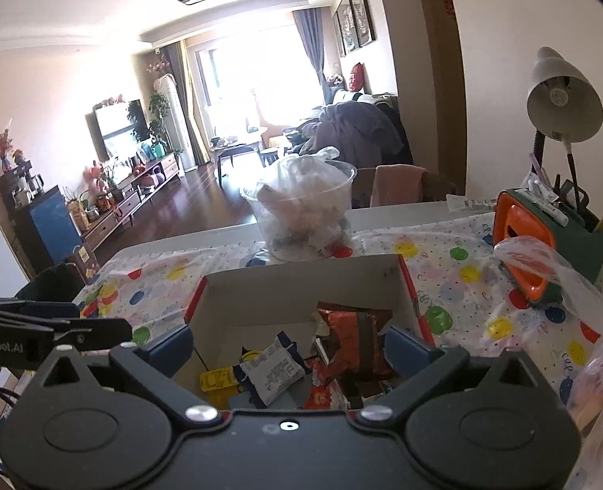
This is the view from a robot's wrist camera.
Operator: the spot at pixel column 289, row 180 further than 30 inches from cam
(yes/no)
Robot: No
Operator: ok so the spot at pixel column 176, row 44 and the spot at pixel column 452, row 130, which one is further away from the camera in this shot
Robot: The spot at pixel column 176, row 44
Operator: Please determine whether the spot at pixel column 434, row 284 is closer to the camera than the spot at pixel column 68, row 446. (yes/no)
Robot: No
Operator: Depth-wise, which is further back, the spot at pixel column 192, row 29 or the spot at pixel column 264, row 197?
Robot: The spot at pixel column 192, row 29
